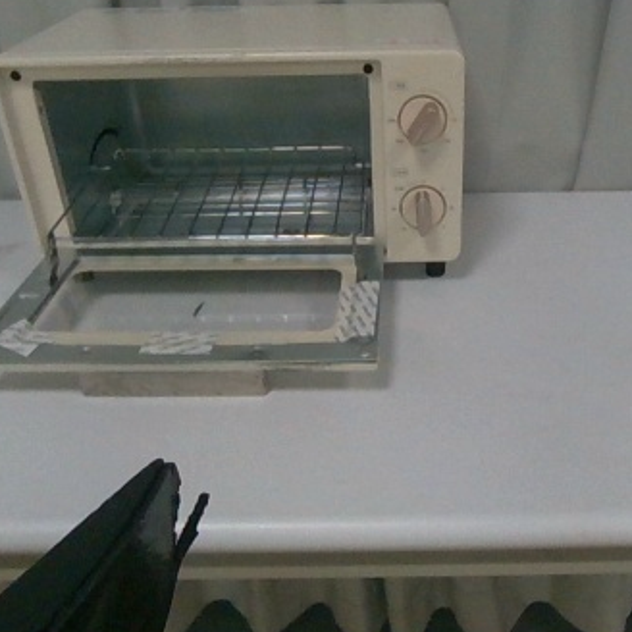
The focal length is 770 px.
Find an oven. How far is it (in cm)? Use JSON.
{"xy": [226, 166], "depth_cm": 75.8}
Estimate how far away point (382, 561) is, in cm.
44.4
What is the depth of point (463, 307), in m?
0.639
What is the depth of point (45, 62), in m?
0.567
